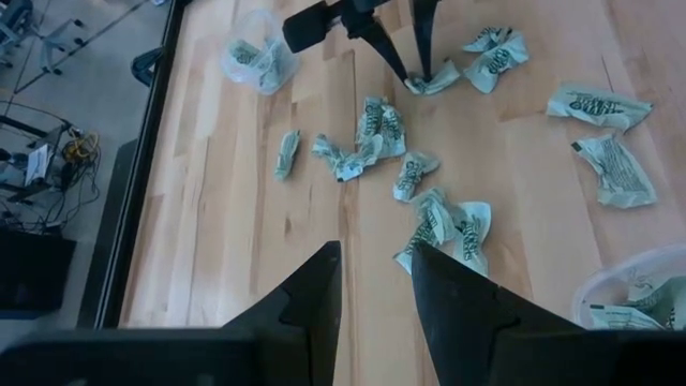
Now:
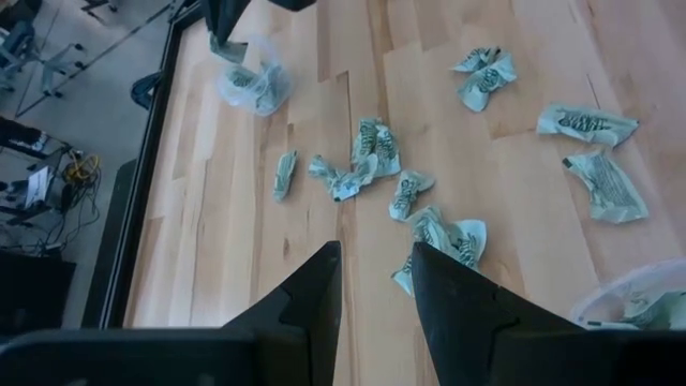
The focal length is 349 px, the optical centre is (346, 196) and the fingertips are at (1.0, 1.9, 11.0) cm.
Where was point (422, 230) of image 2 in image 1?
[426, 212]
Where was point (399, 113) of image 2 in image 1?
[405, 93]
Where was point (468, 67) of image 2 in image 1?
[478, 46]
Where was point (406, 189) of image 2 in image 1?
[411, 170]
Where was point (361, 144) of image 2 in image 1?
[366, 124]
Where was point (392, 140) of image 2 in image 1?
[398, 121]
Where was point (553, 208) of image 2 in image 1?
[560, 192]
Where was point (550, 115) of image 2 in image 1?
[561, 97]
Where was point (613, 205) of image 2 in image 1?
[622, 190]
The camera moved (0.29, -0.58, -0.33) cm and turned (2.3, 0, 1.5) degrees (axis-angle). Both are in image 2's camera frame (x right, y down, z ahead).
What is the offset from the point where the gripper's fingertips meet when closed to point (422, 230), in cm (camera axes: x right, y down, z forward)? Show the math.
In image 1: (426, 212)
Lens distortion: small
Without the rotation = (426, 212) rotated by (-2.3, 0, -1.5) degrees = (427, 224)
Disparity in y = 224 − 230 = -6 px, too small to triangulate
Depth ≈ 28.6 cm
Right of the camera = (x − centre x) × depth ÷ focal length = (422 − 346) × 28.6 ÷ 349 = 6.2 cm
Down from the camera = (y − centre y) × depth ÷ focal length = (230 − 196) × 28.6 ÷ 349 = 2.8 cm
Offset = (right, down, depth) − fingertips = (6.2, 2.8, 28.6) − (1.0, 1.9, 11.0) = (5.2, 0.9, 17.6) cm
Between the fingers? no
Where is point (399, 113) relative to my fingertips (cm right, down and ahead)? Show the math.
In image 1: (405, 93)
Lens distortion: small
Without the rotation = (405, 93) rotated by (-2.3, 0, -1.5) degrees = (402, 107)
Disparity in y = 107 − 113 = -6 px, too small to triangulate
Depth ≈ 34.6 cm
Right of the camera = (x − centre x) × depth ÷ focal length = (399 − 346) × 34.6 ÷ 349 = 5.3 cm
Down from the camera = (y − centre y) × depth ÷ focal length = (113 − 196) × 34.6 ÷ 349 = -8.2 cm
Offset = (right, down, depth) − fingertips = (5.3, -8.2, 34.6) − (1.0, 1.9, 11.0) = (4.3, -10.1, 23.6) cm
Between the fingers? no
